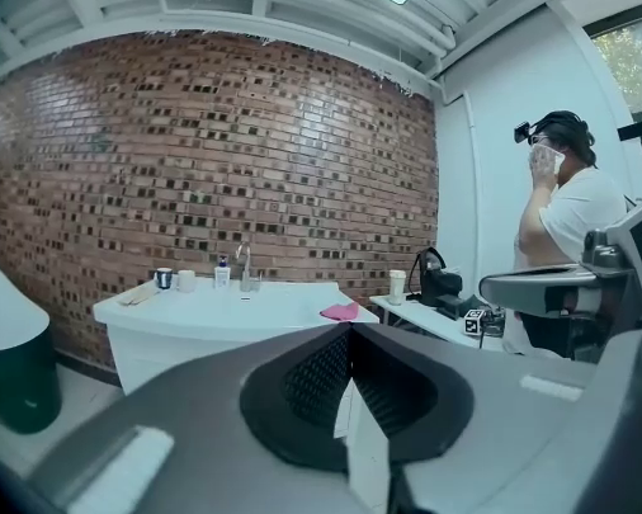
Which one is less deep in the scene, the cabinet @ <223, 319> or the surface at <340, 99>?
cabinet @ <223, 319>
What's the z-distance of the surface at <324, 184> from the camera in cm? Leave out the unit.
105.4
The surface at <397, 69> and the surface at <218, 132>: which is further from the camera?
surface at <397, 69>
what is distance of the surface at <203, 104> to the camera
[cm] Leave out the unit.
81.2
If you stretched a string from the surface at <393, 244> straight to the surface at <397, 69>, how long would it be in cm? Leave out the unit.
146.6
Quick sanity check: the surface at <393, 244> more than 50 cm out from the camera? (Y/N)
Y.
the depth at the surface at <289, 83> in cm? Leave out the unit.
91.3
